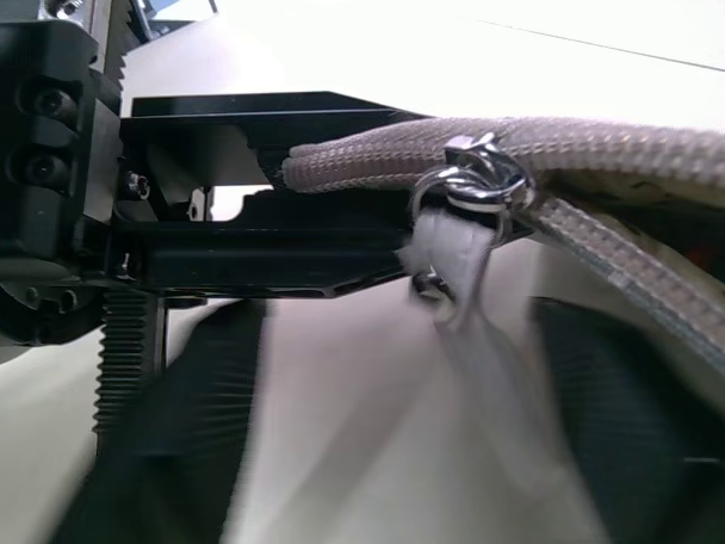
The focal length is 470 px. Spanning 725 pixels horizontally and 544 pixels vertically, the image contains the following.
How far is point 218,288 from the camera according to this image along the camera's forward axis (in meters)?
0.086

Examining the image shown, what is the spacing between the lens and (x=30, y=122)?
6.7 centimetres

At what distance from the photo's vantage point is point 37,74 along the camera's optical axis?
0.067m

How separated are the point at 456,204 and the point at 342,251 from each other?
0.072 feet

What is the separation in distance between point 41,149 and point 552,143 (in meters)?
0.074

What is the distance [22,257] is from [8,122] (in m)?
0.019

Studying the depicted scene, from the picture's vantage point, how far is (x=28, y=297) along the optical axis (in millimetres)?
92

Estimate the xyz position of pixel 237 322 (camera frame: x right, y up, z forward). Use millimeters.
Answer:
(-21, -9, 79)

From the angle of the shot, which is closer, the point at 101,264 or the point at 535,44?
the point at 101,264

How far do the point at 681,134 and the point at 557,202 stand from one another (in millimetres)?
16

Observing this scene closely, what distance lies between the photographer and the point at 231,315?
80mm

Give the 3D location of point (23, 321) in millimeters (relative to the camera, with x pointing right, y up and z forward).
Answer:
(-70, -10, 95)

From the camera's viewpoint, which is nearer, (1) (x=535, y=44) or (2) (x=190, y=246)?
(2) (x=190, y=246)

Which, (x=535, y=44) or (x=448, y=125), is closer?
(x=448, y=125)

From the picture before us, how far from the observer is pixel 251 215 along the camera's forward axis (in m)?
0.088

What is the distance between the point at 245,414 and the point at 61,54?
6.2 cm

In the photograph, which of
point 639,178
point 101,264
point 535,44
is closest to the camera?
point 639,178

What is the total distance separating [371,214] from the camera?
0.278 feet

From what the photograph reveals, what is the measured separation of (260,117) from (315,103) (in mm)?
11

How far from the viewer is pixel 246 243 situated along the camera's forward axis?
0.086 m

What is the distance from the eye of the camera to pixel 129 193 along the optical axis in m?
0.091

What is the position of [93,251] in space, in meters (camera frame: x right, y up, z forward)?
(-0.047, 0.004, 0.081)

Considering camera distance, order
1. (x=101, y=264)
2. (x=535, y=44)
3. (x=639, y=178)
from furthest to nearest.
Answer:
1. (x=535, y=44)
2. (x=101, y=264)
3. (x=639, y=178)
